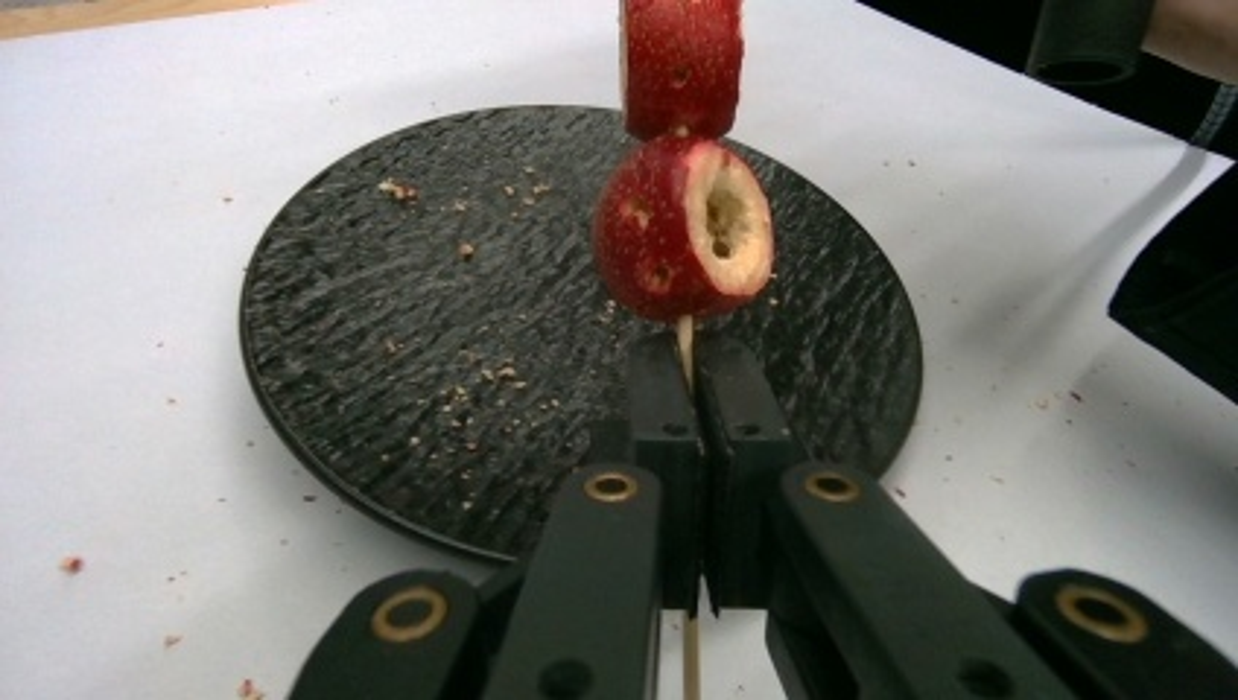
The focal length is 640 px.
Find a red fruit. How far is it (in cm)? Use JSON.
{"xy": [681, 217], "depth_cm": 7.8}
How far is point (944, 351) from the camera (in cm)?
23.2
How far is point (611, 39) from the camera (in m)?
0.384
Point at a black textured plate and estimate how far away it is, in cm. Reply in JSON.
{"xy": [436, 363], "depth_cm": 18.4}
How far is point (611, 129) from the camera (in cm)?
27.1
